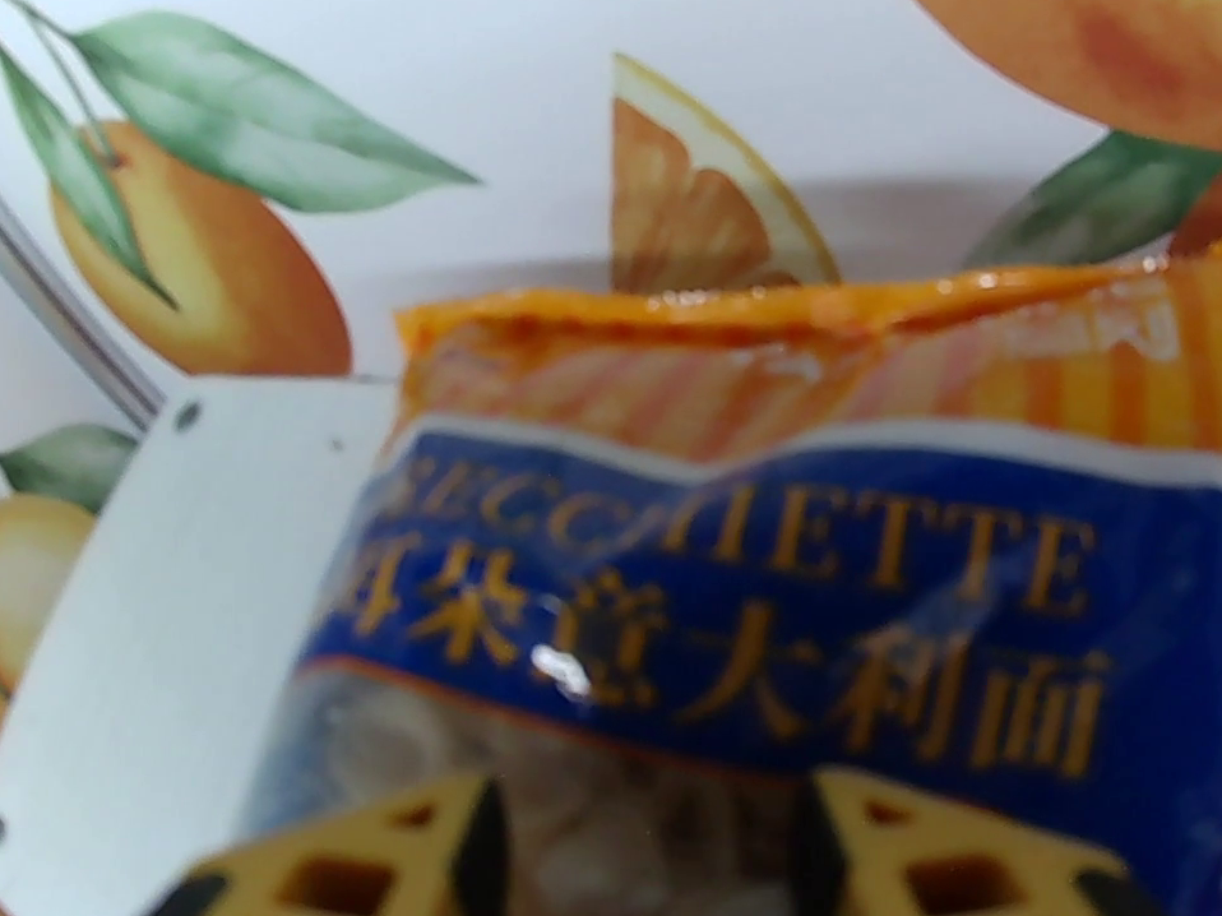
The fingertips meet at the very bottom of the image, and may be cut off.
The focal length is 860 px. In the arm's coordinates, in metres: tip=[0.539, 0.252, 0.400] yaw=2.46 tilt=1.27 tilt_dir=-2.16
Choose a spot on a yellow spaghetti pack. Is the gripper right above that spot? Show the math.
Yellow spaghetti pack: pixel (698, 592)
Spot straight below the gripper: (683, 839)
Error right in the picture: about 0.005 m
Error up in the picture: about 0.031 m
Picture right, in the arm's axes = (cos(yaw), sin(yaw)) = (cos(2.46), sin(2.46)) = (-0.777, 0.630)
Picture up, in the arm's axes = (-sin(yaw), cos(yaw)) = (-0.630, -0.777)
Move = error right * picture right + error up * picture up = 0.005 * (-0.777, 0.630) + 0.031 * (-0.630, -0.777) = (-0.023, -0.021) m
Goal = tip + move = (0.539, 0.252) + (-0.023, -0.021) = (0.516, 0.231) m
Length of the move = sqrt((-0.023)^2 + (-0.021)^2) = 0.031 m
Lined up (within 0.02 m)? 0.031 >= 0.02, so no
